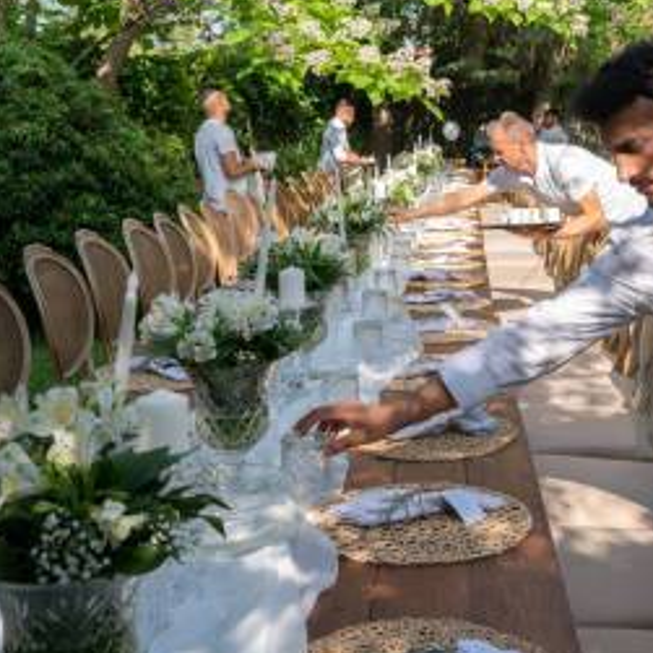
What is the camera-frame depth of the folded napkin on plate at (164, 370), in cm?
331.4
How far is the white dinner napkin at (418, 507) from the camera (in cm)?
221.9
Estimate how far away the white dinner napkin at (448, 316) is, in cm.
426.8
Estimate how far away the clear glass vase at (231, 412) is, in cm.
218.0
